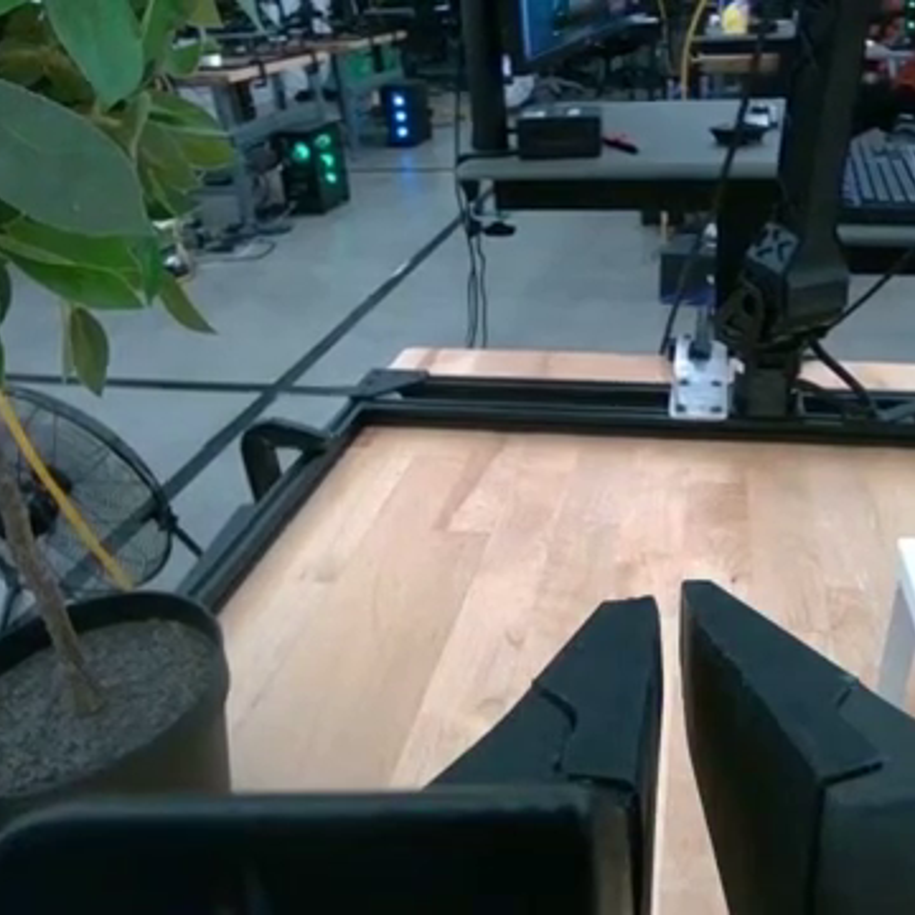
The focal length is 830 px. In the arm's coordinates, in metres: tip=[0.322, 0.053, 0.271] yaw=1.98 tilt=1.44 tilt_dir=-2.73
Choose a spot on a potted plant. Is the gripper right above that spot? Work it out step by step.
Potted plant: at (80, 700)
Spot straight below the gripper: below the picture
Offset right in the picture ≈ -0.237 m
Offset up in the picture ≈ 0.181 m
Picture right, in the arm's axes = (cos(yaw), sin(yaw)) = (cos(1.98), sin(1.98)) = (-0.398, 0.917)
Picture up, in the arm's axes = (-sin(yaw), cos(yaw)) = (-0.917, -0.398)
Move = offset right * picture right + offset up * picture up = -0.237 * (-0.398, 0.917) + 0.181 * (-0.917, -0.398) = (-0.072, -0.289) m
Goal = tip + move = (0.322, 0.053) + (-0.072, -0.289) = (0.250, -0.236) m
Distance to move = sqrt((-0.072)^2 + (-0.289)^2) = 0.298 m
Lined up (within 0.02 m)? 0.298 >= 0.02, so no
